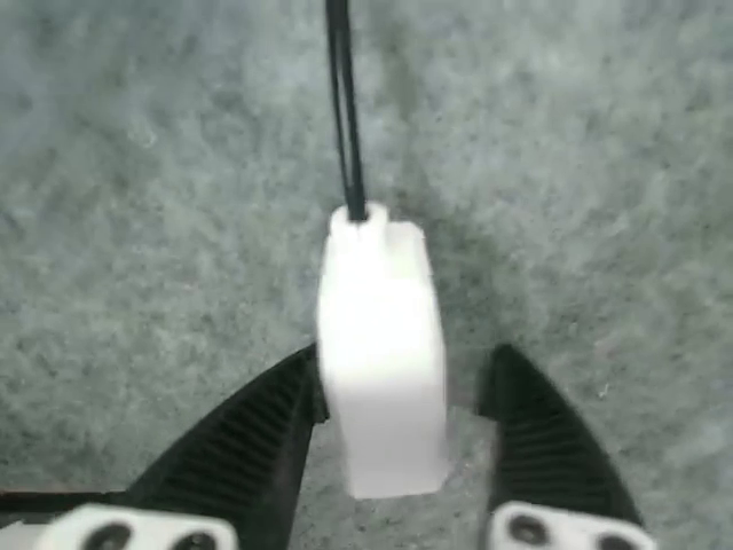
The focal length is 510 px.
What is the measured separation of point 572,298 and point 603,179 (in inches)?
1.06

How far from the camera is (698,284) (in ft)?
0.368

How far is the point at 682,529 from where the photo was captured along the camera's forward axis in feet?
0.486

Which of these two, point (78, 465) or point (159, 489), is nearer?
point (159, 489)

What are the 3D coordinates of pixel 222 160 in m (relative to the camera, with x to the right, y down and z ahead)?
(-0.031, -0.023, 0.102)

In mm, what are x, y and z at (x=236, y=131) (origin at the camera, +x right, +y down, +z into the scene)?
(-27, -28, 99)

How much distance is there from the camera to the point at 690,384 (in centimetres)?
12.5

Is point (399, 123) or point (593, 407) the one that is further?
point (593, 407)

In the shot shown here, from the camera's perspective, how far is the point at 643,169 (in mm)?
101

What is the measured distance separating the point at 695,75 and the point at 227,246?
0.096 m

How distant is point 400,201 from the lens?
105 mm

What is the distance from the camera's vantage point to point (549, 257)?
0.361ft

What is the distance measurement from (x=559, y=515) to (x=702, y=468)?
0.087 meters

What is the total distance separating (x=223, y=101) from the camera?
0.317ft

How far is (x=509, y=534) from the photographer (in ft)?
0.240

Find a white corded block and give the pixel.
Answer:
(381,334)

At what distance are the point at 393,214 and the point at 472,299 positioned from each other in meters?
0.027
